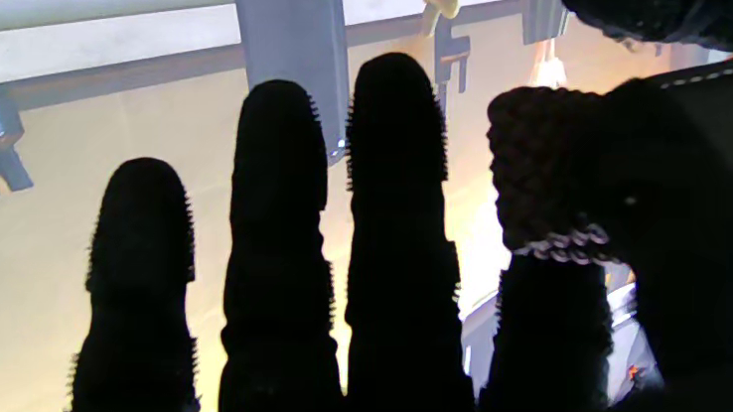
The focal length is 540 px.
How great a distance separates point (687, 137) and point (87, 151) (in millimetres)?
326

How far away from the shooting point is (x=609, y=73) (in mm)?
715

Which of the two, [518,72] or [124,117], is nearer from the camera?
[124,117]

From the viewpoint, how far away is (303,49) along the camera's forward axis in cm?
39.3

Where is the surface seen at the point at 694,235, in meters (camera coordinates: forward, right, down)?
(0.064, 0.039, 0.003)

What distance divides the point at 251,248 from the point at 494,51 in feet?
1.649

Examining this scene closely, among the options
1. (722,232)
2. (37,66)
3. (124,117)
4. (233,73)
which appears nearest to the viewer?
(722,232)

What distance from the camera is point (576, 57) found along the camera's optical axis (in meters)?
0.651

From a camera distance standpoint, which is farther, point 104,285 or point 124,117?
point 124,117

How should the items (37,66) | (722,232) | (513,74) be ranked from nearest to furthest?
(722,232) → (37,66) → (513,74)

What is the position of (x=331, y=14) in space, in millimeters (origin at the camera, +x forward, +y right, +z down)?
(400, -26, -145)

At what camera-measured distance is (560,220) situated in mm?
91

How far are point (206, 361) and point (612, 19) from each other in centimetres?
37.9

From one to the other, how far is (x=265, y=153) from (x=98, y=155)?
27.0 centimetres

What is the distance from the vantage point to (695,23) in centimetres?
13.7

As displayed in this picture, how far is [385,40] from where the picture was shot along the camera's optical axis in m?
0.444

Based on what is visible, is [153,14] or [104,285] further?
[153,14]

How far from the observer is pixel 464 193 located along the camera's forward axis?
0.580m

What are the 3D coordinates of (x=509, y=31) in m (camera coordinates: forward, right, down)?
(0.553, 0.150, -0.183)

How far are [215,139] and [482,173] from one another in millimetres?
316

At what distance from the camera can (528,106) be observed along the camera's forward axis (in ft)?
0.304

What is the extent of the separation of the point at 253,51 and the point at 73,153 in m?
0.131

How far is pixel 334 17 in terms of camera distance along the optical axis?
40.3 cm
